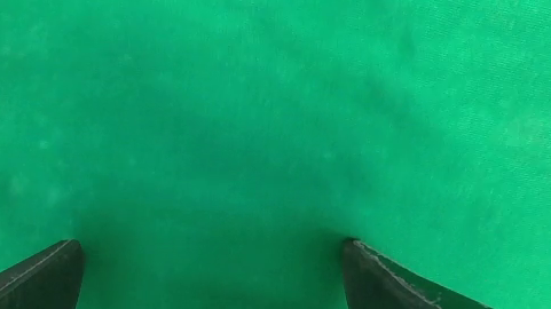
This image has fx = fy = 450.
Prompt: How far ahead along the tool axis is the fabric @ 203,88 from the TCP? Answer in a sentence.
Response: The fabric @ 203,88 is 3.3 cm ahead.

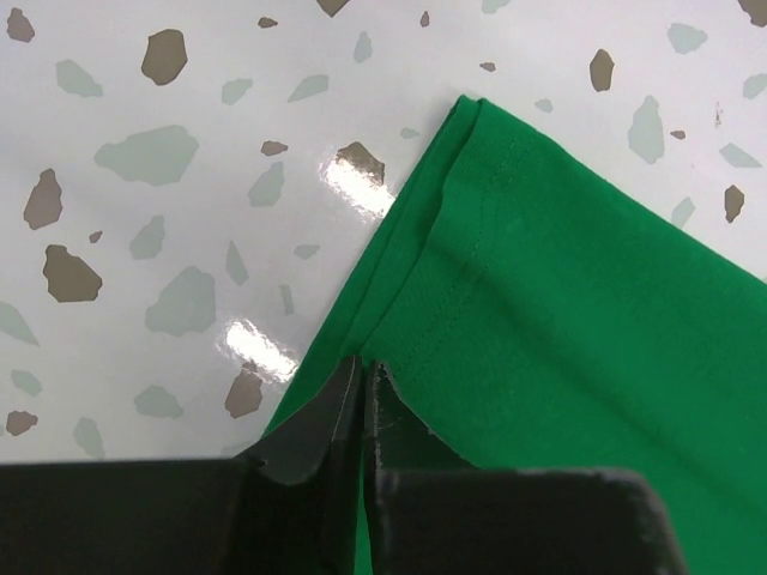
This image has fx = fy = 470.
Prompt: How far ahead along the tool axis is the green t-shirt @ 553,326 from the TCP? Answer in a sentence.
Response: The green t-shirt @ 553,326 is 1.5 cm ahead.

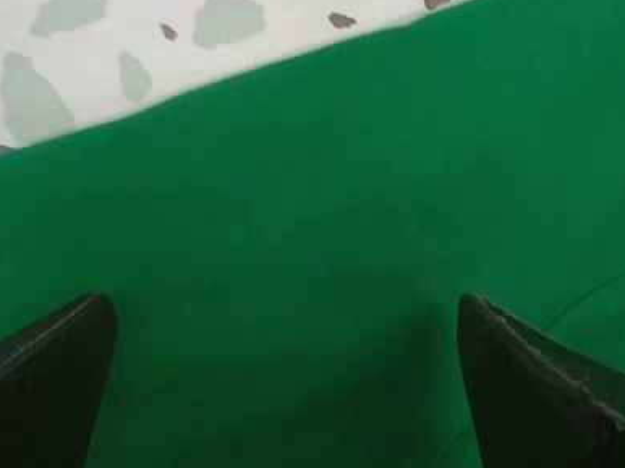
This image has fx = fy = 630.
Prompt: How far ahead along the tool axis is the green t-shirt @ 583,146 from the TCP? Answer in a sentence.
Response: The green t-shirt @ 583,146 is 6.1 cm ahead.

